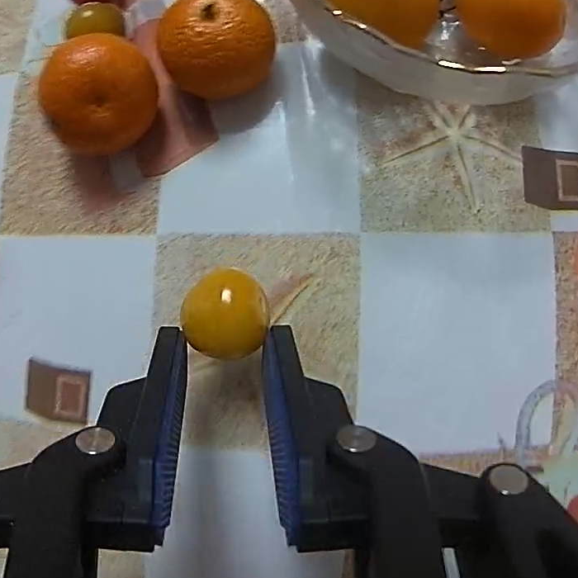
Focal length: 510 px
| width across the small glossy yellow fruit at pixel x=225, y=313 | 2.2cm |
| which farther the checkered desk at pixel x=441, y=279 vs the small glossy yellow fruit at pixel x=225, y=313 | the checkered desk |
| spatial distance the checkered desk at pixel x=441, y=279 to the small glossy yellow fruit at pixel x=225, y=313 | 6.8cm |
